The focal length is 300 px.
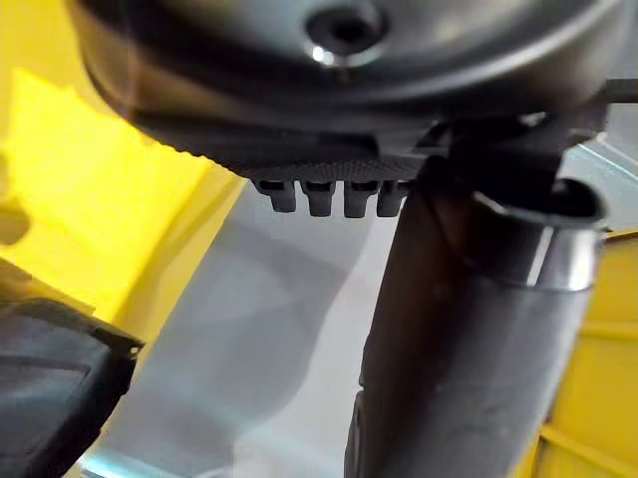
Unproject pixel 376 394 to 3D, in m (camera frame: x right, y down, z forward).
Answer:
(0.010, 0.031, 0.066)

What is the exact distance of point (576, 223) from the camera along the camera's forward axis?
4.1 cm

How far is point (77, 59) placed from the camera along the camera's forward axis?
0.467 ft

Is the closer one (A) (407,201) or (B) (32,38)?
(A) (407,201)

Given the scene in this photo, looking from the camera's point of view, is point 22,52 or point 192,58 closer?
point 192,58

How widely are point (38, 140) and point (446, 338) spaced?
202 millimetres

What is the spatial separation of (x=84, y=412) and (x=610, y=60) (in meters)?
0.337

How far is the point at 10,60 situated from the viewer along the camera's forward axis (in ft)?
0.385

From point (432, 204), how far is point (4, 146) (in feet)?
0.614

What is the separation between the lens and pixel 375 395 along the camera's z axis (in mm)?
66

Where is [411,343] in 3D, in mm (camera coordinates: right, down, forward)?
(15, 16, 55)

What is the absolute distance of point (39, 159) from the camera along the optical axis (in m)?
0.149

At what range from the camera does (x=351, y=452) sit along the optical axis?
82 mm

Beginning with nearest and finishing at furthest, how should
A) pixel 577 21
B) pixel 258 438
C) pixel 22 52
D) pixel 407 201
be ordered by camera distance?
pixel 577 21 < pixel 407 201 < pixel 22 52 < pixel 258 438

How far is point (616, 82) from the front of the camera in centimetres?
5.1

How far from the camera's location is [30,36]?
0.391ft

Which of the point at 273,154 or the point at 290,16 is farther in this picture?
the point at 273,154

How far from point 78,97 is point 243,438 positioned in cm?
84.9

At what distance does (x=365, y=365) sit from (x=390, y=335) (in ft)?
0.056

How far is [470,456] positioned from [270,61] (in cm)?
7.3

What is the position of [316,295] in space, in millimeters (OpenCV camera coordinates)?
(-46, 115, 847)

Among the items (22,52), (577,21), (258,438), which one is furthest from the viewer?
(258,438)

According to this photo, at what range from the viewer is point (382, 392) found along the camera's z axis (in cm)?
6.4
